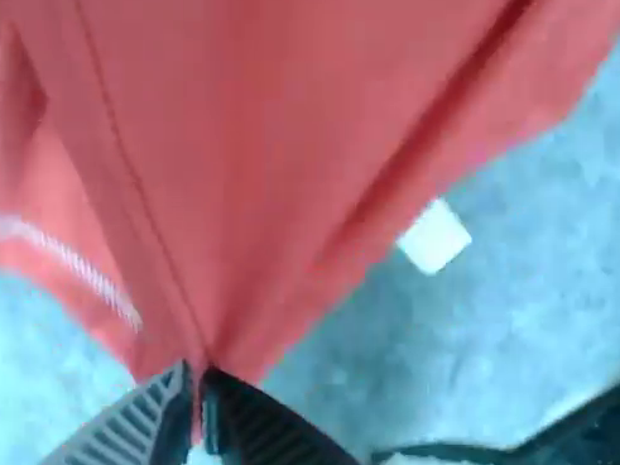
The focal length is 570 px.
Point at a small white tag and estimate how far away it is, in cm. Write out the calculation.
Pixel: (436, 238)
Endpoints: (411, 261), (456, 216)
Span in the image = √((456 − 411)² + (261 − 216)²) = 64 px
Actual span ≈ 1.9 cm
Depth = focal length × actual span / span in the image = 570 × 1.9 / 64 = 16.9 cm
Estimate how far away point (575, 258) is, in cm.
19.0
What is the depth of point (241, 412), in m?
0.11
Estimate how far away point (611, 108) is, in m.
0.16
